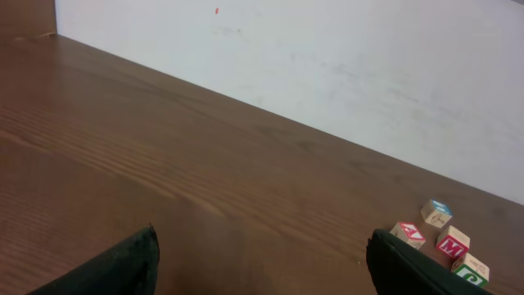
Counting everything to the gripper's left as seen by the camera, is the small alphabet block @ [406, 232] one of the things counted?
No
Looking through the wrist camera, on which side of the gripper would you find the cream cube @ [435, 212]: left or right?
Right
